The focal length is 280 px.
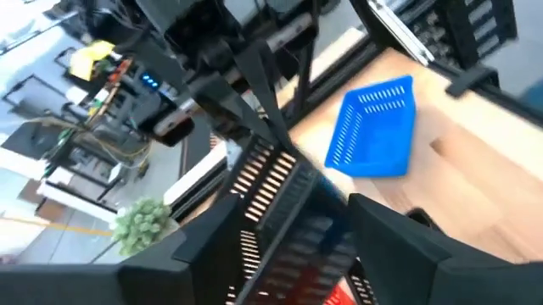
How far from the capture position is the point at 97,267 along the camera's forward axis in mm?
35

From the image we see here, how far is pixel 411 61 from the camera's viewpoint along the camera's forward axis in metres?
0.48

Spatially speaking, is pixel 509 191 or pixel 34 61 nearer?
pixel 509 191

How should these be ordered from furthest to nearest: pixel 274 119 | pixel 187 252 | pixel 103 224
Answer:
pixel 103 224, pixel 274 119, pixel 187 252

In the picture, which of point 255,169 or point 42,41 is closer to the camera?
point 255,169

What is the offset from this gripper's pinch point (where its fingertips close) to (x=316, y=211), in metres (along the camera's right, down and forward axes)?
(0.008, 0.004, 0.003)

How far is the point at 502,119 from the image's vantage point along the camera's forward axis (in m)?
0.33

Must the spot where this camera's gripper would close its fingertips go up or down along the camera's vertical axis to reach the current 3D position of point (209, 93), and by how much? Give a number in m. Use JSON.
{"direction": "up", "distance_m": 0.067}

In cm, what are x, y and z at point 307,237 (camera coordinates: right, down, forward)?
(1.4, 3.5, 11.6)

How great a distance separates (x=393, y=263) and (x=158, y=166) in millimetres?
3904

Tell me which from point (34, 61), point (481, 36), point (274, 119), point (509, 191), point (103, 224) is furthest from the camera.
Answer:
point (34, 61)

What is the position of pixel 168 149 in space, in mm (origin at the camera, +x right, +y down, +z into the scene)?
(-1436, -75, 3746)

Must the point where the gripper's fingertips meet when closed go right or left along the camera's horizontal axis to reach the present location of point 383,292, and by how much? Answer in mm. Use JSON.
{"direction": "right", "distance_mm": 23}

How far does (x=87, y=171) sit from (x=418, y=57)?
15.819 ft

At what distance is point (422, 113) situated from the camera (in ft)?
1.35

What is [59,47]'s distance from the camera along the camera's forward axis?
14.090 feet

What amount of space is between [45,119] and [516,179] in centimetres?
501.8

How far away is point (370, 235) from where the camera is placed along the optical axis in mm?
88

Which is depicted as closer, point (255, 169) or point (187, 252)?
point (187, 252)

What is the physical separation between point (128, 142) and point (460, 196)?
5.00m

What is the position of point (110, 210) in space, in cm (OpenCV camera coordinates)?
(-213.3, 72.8, 357.2)

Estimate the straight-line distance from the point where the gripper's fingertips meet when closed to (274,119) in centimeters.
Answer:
11.3

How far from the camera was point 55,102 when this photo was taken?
413.4cm

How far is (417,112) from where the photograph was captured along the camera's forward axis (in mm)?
418

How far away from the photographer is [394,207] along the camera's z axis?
0.36 metres

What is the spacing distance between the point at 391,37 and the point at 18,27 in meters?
5.23

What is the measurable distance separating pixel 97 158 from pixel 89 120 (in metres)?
0.60
